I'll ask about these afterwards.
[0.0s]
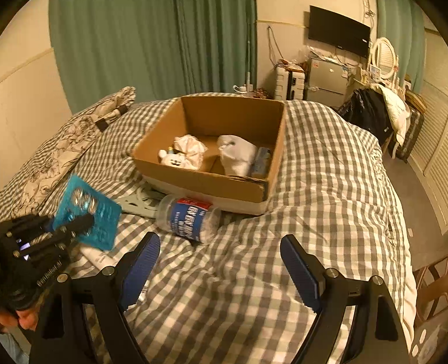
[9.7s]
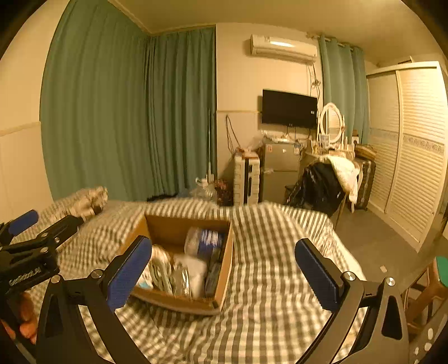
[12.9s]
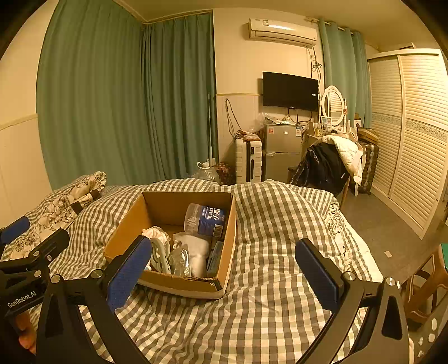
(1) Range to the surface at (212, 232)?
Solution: 32.8 cm.
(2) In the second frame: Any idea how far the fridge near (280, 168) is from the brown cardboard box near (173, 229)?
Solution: 159.4 cm.
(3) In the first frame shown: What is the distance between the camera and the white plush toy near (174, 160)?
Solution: 32.6 cm.
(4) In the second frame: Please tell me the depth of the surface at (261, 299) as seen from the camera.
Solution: 26.2 cm.
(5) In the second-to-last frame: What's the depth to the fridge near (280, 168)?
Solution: 178.9 cm.
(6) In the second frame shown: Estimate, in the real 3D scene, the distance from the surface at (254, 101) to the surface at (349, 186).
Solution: 152.4 cm.
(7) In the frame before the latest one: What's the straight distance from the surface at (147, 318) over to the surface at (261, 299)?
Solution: 23.5 cm.
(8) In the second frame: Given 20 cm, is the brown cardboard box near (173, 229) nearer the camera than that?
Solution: Nope.
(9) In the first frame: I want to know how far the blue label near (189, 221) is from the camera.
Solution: 24.7 cm.
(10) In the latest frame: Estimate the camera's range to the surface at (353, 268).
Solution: 28.8 cm.
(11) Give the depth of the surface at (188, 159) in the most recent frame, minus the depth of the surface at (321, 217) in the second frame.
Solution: 170.3 cm.
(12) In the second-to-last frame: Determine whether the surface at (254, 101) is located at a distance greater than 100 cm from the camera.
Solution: Yep.
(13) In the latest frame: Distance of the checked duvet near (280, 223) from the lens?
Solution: 34.8 cm.
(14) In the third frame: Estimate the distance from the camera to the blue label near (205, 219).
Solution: 32.9 cm.
